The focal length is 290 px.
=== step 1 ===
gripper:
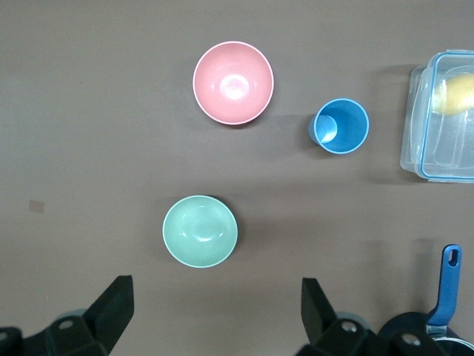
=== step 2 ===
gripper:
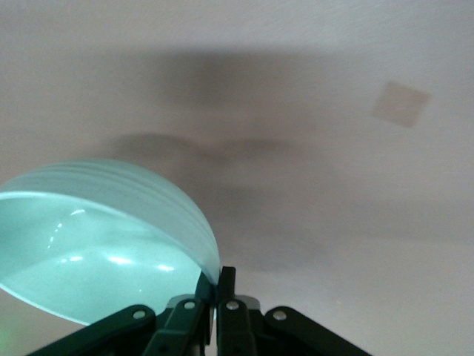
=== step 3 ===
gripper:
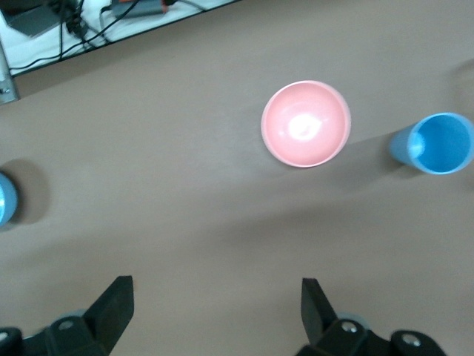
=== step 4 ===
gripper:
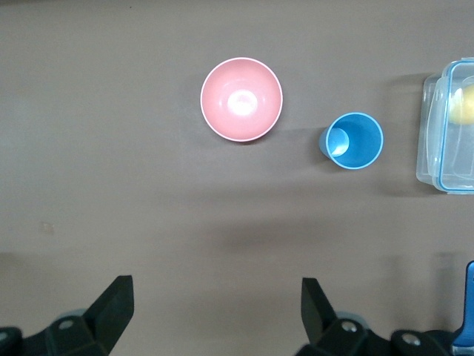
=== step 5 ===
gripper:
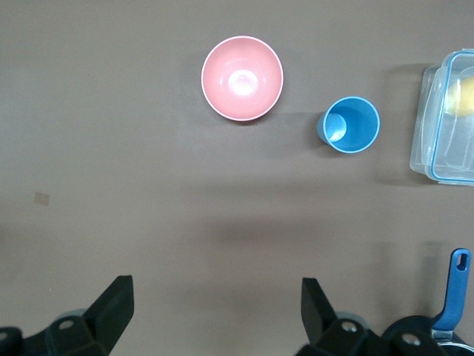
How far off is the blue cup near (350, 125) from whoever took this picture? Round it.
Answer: Roughly 51 cm
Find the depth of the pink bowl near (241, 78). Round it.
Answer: Roughly 51 cm
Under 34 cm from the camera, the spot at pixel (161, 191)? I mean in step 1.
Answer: No
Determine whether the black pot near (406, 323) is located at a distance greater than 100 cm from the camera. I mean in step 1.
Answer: No
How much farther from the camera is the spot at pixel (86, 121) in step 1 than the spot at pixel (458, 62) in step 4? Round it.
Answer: 12 cm
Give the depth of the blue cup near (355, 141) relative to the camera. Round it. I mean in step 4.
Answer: Roughly 50 cm
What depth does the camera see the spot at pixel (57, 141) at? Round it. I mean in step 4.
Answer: Roughly 55 cm
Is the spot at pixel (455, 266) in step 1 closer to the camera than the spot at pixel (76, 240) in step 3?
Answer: Yes
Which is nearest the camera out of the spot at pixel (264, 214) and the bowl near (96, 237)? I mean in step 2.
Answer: The bowl near (96, 237)
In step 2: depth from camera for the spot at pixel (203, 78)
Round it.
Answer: Roughly 20 cm
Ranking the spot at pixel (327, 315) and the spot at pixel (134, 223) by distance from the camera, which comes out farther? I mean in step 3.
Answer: The spot at pixel (134, 223)
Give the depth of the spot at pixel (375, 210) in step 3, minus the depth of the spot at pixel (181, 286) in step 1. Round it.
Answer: -8 cm
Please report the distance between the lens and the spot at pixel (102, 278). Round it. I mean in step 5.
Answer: Roughly 59 cm
